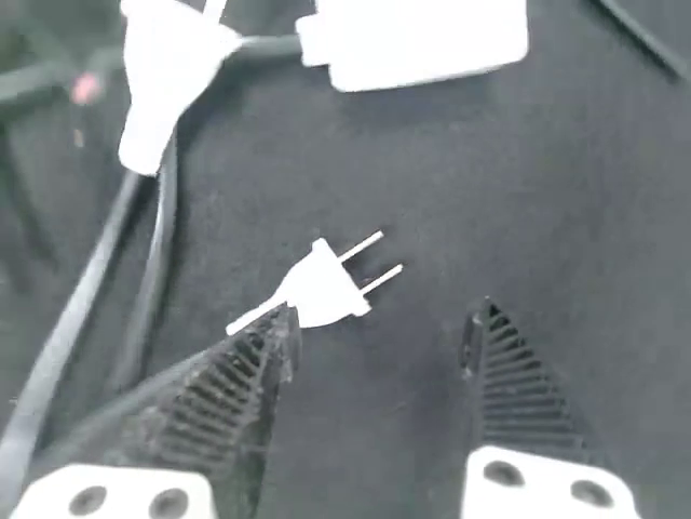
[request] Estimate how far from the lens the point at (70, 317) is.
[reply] Roughly 13.7 cm.
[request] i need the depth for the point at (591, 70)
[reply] Roughly 16.0 cm.
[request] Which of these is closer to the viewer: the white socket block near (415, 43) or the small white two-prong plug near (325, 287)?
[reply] The white socket block.
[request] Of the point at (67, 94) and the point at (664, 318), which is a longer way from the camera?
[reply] The point at (664, 318).
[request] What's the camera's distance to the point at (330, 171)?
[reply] Roughly 14.6 cm.
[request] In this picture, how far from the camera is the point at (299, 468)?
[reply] Roughly 15.9 cm.
